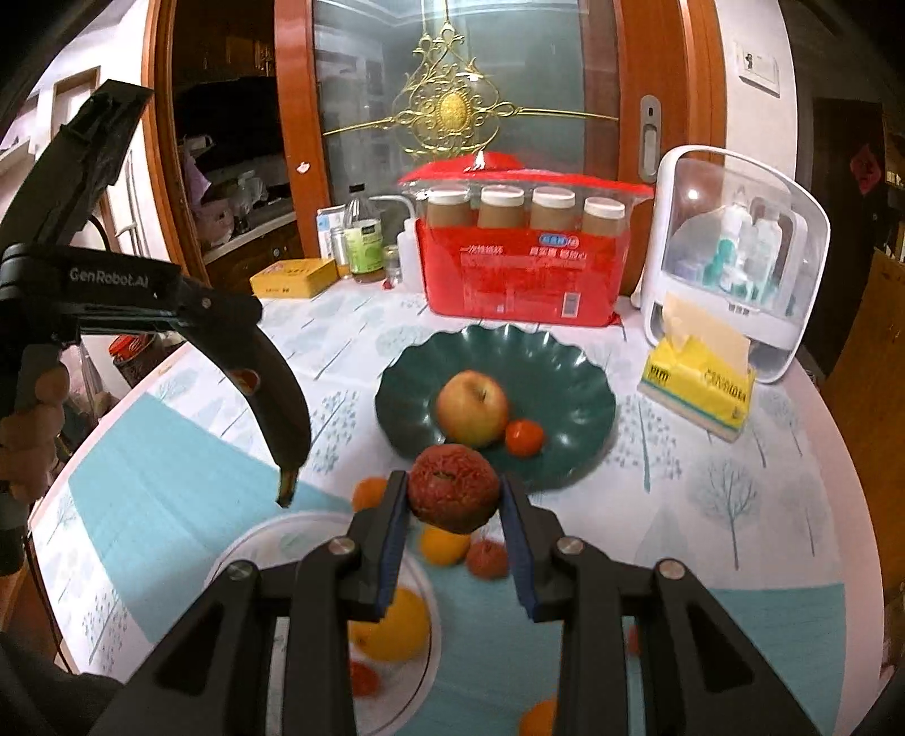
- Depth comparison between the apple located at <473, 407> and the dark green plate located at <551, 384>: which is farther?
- The dark green plate.
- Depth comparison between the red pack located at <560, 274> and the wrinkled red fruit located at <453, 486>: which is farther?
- The red pack.
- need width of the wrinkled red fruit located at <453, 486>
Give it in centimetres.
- About 3.0 centimetres.
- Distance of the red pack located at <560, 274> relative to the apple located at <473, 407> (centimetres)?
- About 25.3 centimetres.
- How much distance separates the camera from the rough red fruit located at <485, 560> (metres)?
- About 0.211 metres.
